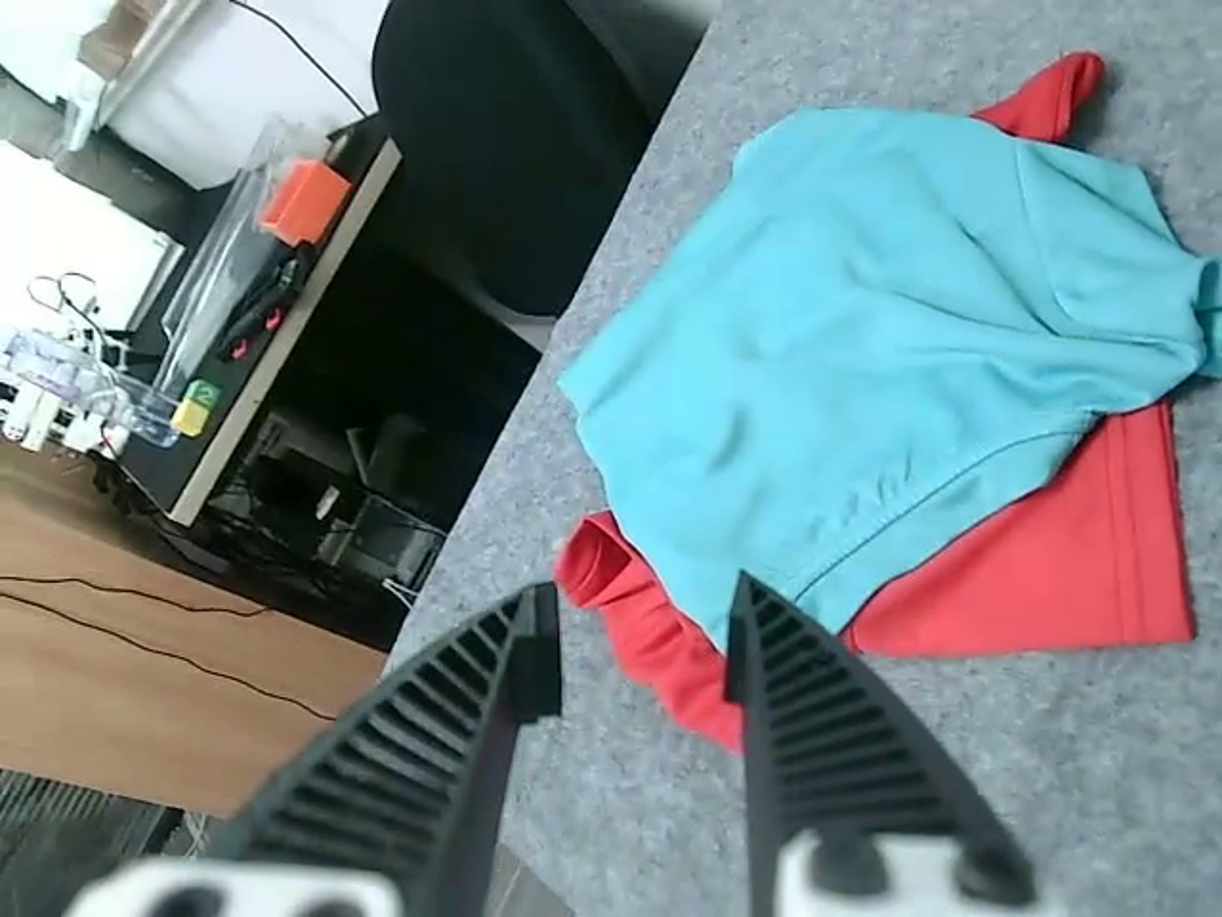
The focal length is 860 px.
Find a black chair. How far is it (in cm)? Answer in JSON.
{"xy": [499, 134], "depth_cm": 79.0}
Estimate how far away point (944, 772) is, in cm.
8.8
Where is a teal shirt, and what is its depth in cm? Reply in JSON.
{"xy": [898, 344], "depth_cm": 34.9}
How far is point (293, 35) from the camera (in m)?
1.051
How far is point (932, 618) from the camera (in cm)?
30.4
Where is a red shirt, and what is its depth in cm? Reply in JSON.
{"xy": [1032, 575], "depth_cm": 29.0}
